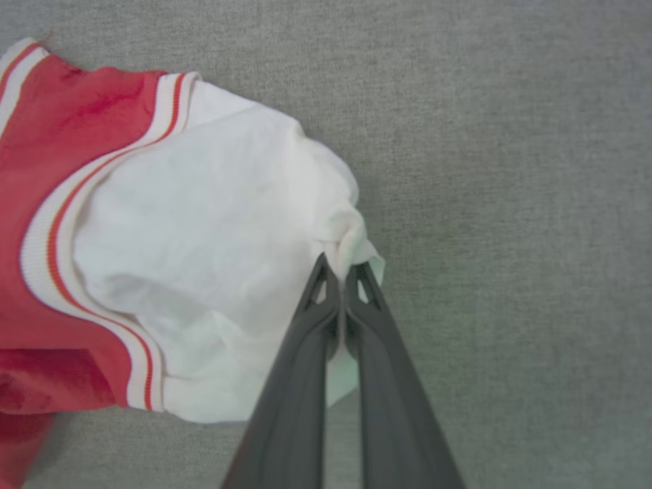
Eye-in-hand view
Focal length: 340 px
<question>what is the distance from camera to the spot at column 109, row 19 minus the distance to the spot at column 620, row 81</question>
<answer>2.1 cm</answer>
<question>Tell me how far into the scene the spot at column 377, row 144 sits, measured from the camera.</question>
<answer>12.8 cm</answer>
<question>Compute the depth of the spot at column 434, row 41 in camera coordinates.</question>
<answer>12.5 cm</answer>
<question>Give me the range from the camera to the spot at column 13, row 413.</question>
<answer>13.9 cm</answer>
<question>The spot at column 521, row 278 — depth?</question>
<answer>12.5 cm</answer>
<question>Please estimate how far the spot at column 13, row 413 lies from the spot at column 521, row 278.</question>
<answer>21.9 cm</answer>
